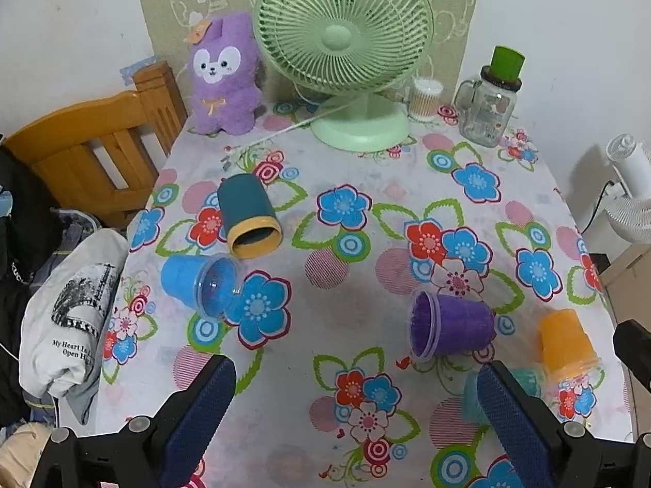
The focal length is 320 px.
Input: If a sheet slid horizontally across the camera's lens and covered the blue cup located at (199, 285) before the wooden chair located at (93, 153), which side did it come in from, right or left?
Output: right
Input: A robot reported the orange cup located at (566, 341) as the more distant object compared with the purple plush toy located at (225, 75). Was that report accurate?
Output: no
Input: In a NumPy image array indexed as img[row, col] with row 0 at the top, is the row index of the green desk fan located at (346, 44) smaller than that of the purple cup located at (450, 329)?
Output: yes
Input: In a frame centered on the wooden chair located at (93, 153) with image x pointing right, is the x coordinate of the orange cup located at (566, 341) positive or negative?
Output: positive
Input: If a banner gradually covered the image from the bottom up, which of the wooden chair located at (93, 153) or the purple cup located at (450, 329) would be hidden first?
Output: the purple cup
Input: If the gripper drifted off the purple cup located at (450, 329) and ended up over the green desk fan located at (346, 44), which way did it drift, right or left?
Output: left
